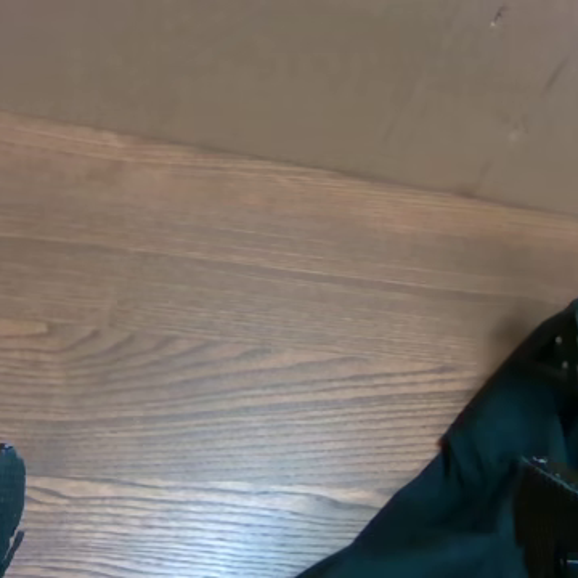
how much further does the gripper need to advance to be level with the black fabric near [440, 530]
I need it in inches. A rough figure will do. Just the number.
8

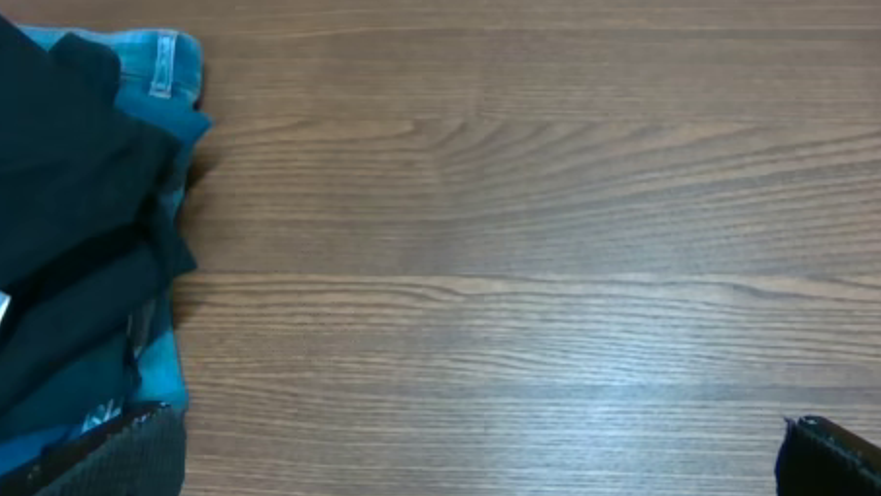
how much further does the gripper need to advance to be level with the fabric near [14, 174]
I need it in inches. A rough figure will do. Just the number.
8

